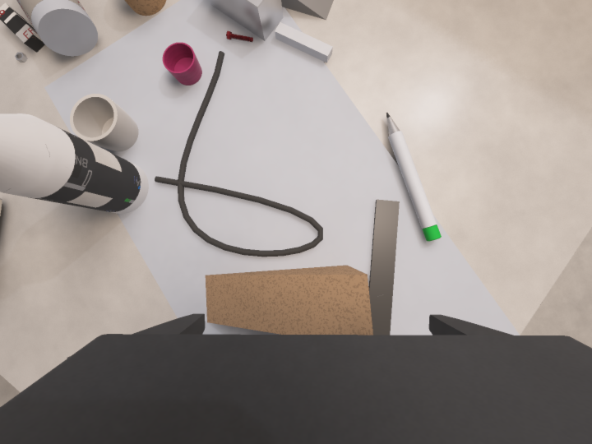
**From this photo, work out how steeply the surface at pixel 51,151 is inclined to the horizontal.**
64 deg.

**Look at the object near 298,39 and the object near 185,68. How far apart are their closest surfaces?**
4 inches.

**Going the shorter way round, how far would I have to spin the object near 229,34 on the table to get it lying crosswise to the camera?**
13 deg.

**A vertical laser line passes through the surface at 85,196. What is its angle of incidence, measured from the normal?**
90 deg.

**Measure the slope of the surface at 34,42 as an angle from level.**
90 deg.

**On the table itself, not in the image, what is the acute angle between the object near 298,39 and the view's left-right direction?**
28 deg.

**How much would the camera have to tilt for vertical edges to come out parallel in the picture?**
84 deg.

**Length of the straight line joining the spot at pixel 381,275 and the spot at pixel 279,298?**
5 inches.

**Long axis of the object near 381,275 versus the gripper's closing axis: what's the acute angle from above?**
84 deg.

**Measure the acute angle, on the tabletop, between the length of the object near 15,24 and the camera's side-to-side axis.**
44 deg.

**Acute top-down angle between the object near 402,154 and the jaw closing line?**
72 deg.

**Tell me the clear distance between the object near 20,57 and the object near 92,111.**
5 inches.

